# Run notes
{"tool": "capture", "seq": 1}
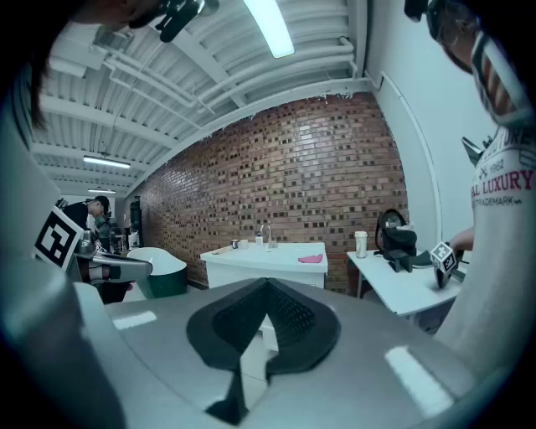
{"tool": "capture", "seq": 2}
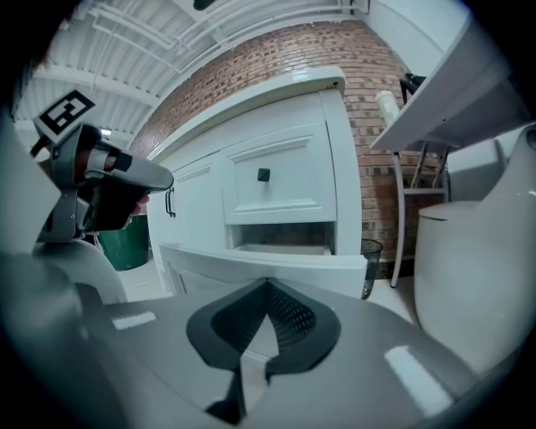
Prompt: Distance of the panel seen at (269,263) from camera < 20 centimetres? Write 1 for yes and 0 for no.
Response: 1

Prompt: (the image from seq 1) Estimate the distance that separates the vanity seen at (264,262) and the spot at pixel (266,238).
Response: about 54.1 centimetres

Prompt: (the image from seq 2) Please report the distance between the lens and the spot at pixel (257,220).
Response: about 31.0 centimetres

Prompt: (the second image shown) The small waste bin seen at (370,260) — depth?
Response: about 43.5 centimetres

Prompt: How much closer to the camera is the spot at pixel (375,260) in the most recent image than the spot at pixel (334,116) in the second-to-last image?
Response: 65.1 centimetres

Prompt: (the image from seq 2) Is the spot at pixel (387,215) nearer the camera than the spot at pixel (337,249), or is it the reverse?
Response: the spot at pixel (337,249)

